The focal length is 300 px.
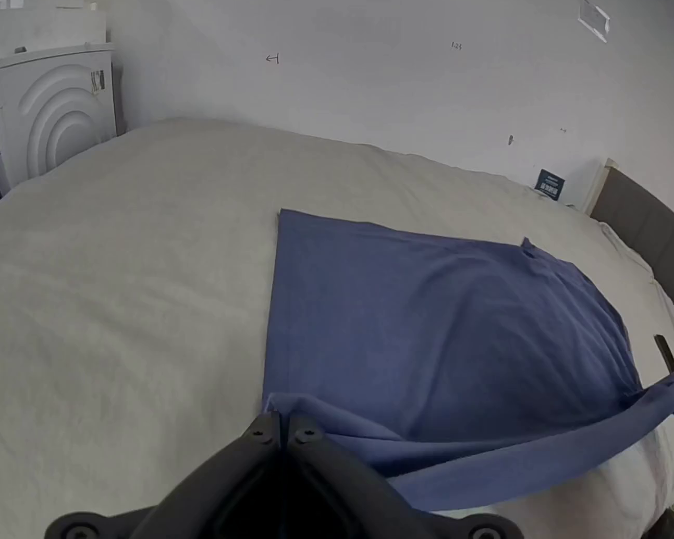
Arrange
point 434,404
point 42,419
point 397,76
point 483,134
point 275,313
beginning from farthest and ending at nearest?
point 483,134 → point 397,76 → point 275,313 → point 434,404 → point 42,419

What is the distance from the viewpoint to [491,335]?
1.084ft

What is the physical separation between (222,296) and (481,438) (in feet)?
0.945

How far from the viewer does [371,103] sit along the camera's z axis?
0.999 m

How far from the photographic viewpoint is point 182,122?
866mm

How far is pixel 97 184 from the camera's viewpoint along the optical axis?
1.366 ft

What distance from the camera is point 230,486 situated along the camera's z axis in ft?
0.189

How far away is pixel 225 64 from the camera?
0.872 m

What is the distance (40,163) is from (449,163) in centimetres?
142.5

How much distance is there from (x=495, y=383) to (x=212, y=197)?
0.470 metres

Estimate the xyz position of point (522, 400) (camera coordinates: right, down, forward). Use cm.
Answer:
(20.6, 13.4, 26.4)

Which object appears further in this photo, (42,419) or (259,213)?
(259,213)

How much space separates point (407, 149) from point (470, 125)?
28.7 cm

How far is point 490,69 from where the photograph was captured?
0.905 m

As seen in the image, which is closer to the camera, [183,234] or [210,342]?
[210,342]

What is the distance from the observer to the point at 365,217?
49.0cm

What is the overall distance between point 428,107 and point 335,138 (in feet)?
1.251

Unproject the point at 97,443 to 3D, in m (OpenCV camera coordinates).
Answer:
(-0.167, 0.127, 0.139)

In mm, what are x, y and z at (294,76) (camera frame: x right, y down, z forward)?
(-126, -700, 926)

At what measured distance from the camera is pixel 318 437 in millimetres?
86

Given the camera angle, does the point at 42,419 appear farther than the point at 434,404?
No

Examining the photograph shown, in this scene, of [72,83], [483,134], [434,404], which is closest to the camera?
[434,404]

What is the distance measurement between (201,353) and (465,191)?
792 mm
